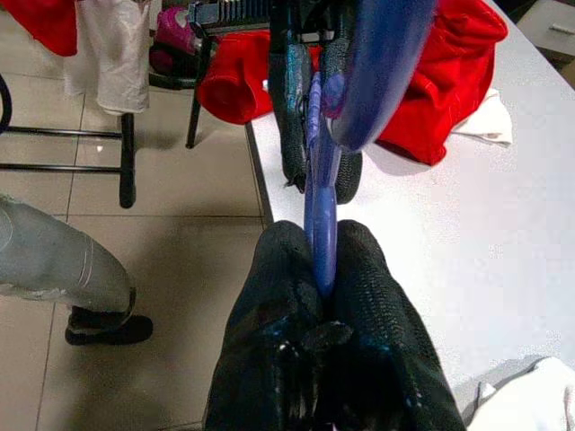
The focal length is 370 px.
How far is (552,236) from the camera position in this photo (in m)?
0.41

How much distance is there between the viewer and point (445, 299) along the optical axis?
0.32 meters

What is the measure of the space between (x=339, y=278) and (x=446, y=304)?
0.28 meters

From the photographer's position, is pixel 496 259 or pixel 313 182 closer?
pixel 313 182

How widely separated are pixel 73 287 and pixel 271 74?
413 millimetres

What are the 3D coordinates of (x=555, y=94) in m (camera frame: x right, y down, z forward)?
(0.490, -0.210, 0.653)

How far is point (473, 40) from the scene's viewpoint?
40.9 centimetres

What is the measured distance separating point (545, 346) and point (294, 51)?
0.35m

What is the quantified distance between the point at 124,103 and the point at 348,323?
0.96 meters

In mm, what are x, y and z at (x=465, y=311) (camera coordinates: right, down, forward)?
(158, 87, 314)

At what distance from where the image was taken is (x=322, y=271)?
2.85 inches

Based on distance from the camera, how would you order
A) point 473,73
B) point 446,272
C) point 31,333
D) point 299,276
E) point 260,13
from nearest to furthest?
point 299,276 → point 260,13 → point 446,272 → point 473,73 → point 31,333

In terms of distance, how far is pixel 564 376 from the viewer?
29.8 centimetres

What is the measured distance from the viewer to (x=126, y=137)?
3.384 ft

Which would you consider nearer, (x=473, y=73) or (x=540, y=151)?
(x=473, y=73)

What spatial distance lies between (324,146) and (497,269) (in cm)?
35.5

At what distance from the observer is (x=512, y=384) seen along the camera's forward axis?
0.27 m

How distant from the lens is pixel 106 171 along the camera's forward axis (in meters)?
1.05

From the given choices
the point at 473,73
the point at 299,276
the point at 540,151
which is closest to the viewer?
the point at 299,276

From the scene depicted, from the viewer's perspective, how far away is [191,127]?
112.1cm

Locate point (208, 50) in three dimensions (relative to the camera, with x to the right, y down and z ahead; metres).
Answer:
(-0.182, -0.387, 0.879)

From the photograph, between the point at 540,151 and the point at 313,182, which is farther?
the point at 540,151

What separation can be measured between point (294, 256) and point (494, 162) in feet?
1.56
